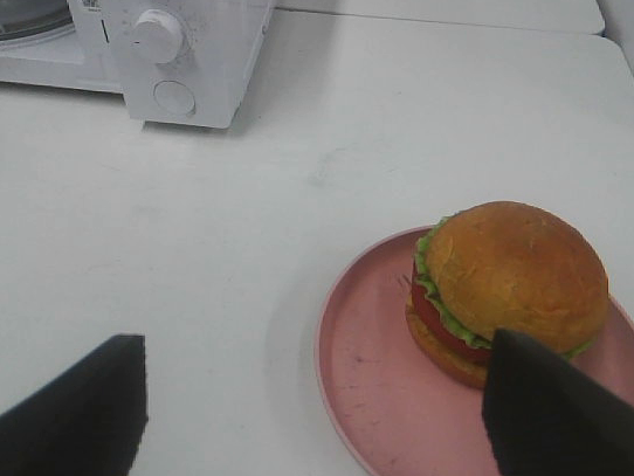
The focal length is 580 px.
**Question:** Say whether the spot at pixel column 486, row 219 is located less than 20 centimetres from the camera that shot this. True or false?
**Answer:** False

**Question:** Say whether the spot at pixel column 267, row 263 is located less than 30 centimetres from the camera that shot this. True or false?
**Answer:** False

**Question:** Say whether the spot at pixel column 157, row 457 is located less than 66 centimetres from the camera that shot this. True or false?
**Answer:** True

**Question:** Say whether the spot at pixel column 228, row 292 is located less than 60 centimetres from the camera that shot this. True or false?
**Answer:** True

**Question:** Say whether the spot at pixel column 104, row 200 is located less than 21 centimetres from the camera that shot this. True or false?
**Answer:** False

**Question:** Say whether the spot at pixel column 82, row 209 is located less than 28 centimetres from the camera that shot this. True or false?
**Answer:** False

